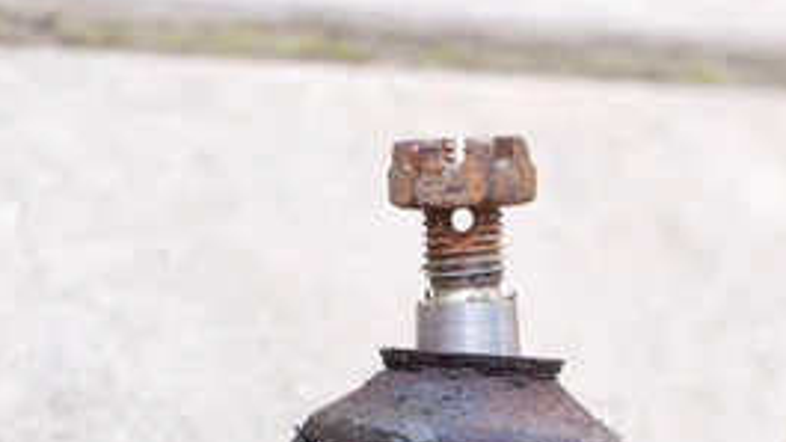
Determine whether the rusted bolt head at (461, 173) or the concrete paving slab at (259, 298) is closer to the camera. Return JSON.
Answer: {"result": "rusted bolt head"}
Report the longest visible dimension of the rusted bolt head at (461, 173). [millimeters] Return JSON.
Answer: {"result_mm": 21}
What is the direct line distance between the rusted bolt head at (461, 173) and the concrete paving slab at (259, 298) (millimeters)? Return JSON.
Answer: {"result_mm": 82}
